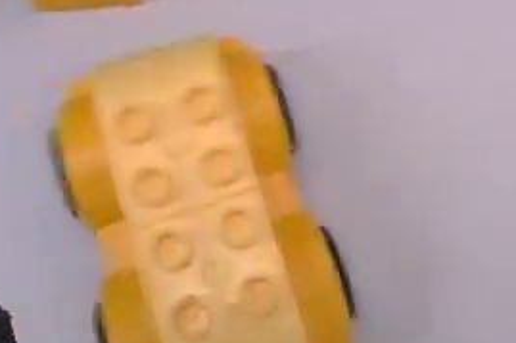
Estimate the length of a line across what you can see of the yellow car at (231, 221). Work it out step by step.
Real span ≈ 5.1 cm
Opposite edges: (106, 263), (301, 198)
Apparent span = √((301 − 106)² + (263 − 198)²) = 206 px
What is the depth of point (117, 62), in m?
0.19
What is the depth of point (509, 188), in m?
0.23
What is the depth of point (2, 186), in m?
0.21
